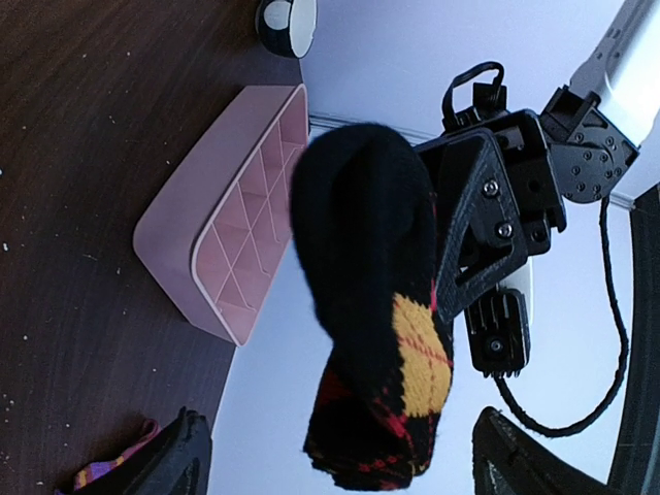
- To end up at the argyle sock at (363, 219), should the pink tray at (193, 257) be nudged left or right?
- right
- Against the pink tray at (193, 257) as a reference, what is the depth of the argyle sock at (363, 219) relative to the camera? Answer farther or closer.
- closer
